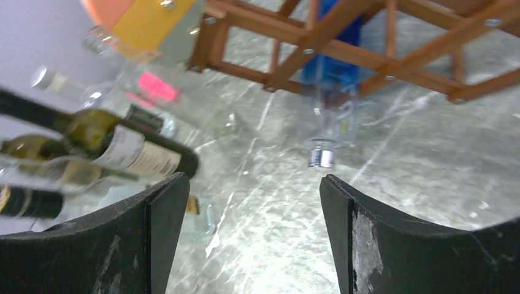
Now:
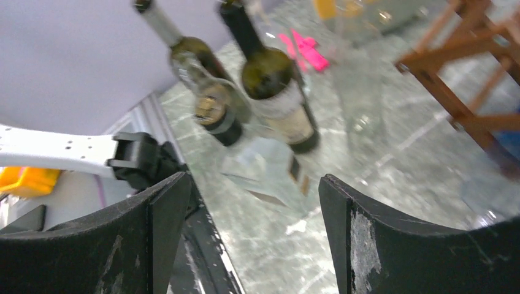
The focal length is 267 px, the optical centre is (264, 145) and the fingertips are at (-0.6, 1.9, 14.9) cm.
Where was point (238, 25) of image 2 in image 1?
[13, 109]
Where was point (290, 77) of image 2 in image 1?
[115, 126]
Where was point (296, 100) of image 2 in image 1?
[135, 141]
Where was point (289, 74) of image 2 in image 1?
[114, 123]
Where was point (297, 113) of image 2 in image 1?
[145, 150]
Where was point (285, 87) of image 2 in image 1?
[113, 136]
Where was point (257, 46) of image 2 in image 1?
[57, 116]
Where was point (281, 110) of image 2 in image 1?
[126, 156]
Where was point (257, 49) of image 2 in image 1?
[59, 118]
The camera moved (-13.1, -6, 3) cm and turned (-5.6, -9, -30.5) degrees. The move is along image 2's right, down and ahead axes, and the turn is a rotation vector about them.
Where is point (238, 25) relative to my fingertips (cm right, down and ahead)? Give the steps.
Match in image 1: (13, 109)
Lens distortion: small
With the camera's turn undone = (13, 109) rotated by (5.6, 9, 30.5) degrees = (126, -15)
Shift in x = 126 - 238 = -112 px
Pixels from centre = 126 - 264 = -138 px
Depth = (focal length * move right - pixels from centre * move ahead) / shift = (267 * (-13.1) - (-138) * 3) / (-112) = (-3497.7 - (-414)) / (-112) = -3083.7 / (-112) = 27.5 cm
Right of the camera = (x - centre x) * depth / focal length = (238 - 264) * 27.5 / 267 = -2.7 cm
Down from the camera = (y - centre y) * depth / focal length = (25 - 145) * 27.5 / 267 = -12.4 cm
From the fingertips = (right, down, depth) - fingertips = (-2.7, -12.4, 27.5) - (-0.6, 1.9, 14.9) = (-2.1, -14.3, 12.6) cm
Between the fingers? no
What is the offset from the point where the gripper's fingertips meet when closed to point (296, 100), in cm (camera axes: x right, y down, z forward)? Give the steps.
Match in image 1: (135, 141)
Lens distortion: small
With the camera's turn undone = (135, 141) rotated by (5.6, 9, 30.5) degrees = (205, 65)
Shift in x = 205 - 296 = -91 px
Pixels from centre = 205 - 264 = -59 px
Depth = (focal length * move right - pixels from centre * move ahead) / shift = (267 * (-13.1) - (-59) * 3) / (-91) = (-3497.7 - (-177)) / (-91) = -3320.7 / (-91) = 36.5 cm
Right of the camera = (x - centre x) * depth / focal length = (296 - 264) * 36.5 / 267 = 4.4 cm
Down from the camera = (y - centre y) * depth / focal length = (100 - 145) * 36.5 / 267 = -6.2 cm
From the fingertips = (right, down, depth) - fingertips = (4.4, -6.2, 36.5) - (-0.6, 1.9, 14.9) = (5.0, -8.1, 21.6) cm
Between the fingers? no
